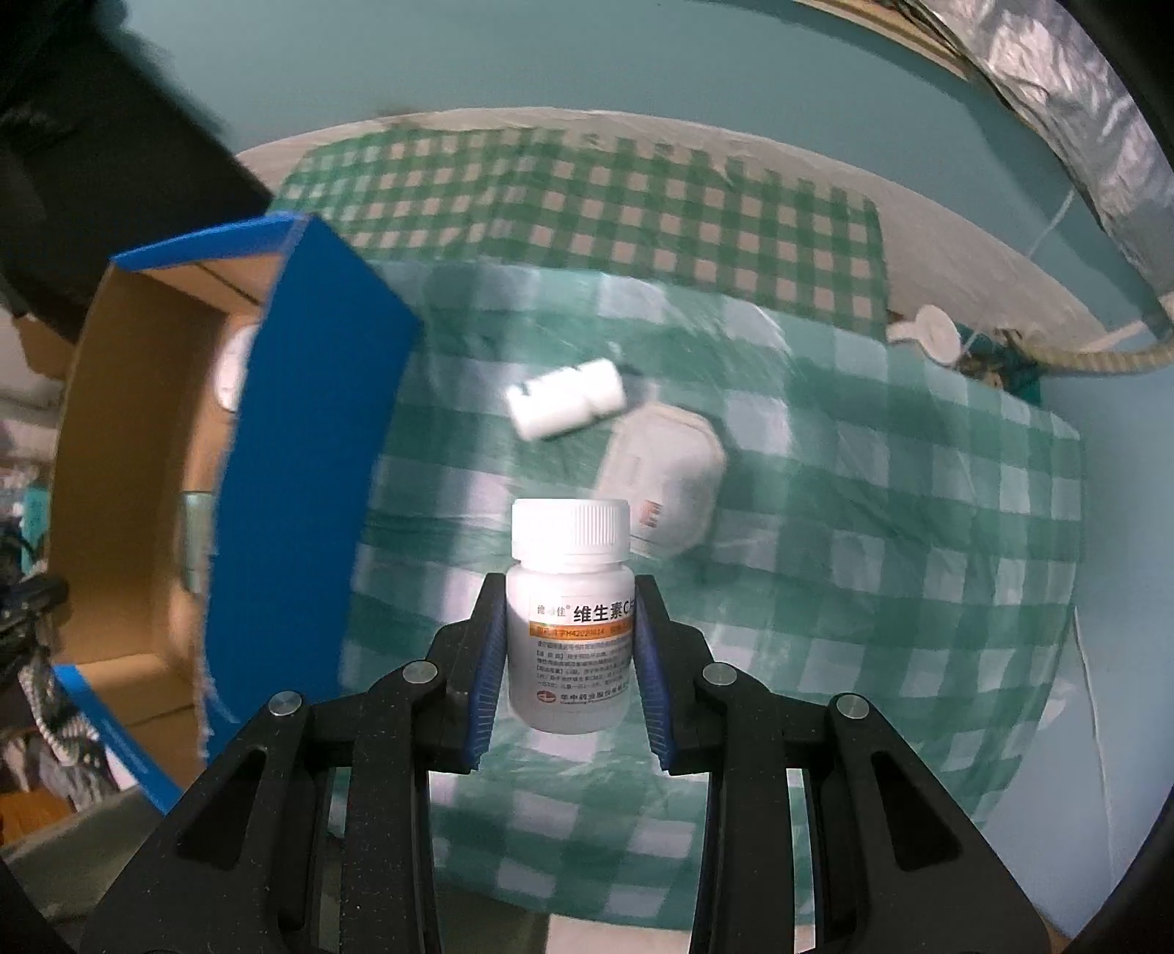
Question: Which one is physically more compact, the white round lid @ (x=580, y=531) or the white pill bottle?
Answer: the white round lid

Question: In the image, is the white pill bottle down or up with respect to the green checked cloth @ (x=536, y=197)?
Answer: down

Question: To reach the white round lid, which vertical direction in the picture must the box @ (x=283, y=263) travel?
Answer: down

Question: Which side of the image would the green checked cloth @ (x=536, y=197) move toward on its way to the box @ (x=283, y=263), the left or the right?
Answer: left

Question: To put the box @ (x=283, y=263) where the white round lid is, should it go right or left in the photo?
Answer: right

Question: To bring the white pill bottle to the box @ (x=283, y=263), should the robot move it toward the left or the right side of the image?
Answer: left

